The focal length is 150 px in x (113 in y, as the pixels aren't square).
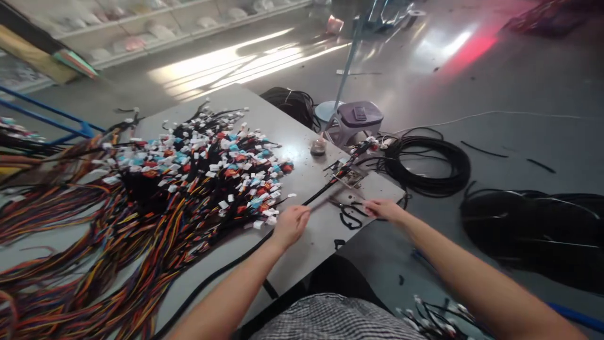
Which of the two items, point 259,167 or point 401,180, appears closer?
point 259,167

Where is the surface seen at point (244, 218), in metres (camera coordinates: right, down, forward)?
(-0.167, 0.204, 0.492)

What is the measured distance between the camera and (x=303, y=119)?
152.1 centimetres

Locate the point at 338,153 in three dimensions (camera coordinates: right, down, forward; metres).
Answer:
(0.188, -0.105, 0.643)

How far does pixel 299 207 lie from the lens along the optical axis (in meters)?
0.41

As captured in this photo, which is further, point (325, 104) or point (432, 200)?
point (325, 104)

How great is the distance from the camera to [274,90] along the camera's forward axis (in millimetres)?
1656

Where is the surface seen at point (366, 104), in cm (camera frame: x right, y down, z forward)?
(51.4, -63.7, 107.6)

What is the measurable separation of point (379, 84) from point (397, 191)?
2262 mm

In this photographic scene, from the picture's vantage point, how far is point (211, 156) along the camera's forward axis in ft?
1.77

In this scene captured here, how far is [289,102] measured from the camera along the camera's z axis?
155.0 centimetres

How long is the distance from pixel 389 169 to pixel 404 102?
1382 millimetres

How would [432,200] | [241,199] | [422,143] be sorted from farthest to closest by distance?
[422,143] → [432,200] → [241,199]

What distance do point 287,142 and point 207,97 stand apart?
0.60 metres

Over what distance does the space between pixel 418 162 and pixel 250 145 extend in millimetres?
1564

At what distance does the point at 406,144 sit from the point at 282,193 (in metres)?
1.48

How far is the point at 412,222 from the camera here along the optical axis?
34.7cm

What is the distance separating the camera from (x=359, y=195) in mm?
564

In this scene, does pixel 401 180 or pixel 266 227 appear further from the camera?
pixel 401 180

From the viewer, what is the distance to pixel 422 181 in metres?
1.35

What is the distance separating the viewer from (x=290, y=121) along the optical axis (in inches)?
29.05

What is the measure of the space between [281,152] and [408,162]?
1.33 meters

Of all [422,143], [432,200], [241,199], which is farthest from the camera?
[422,143]
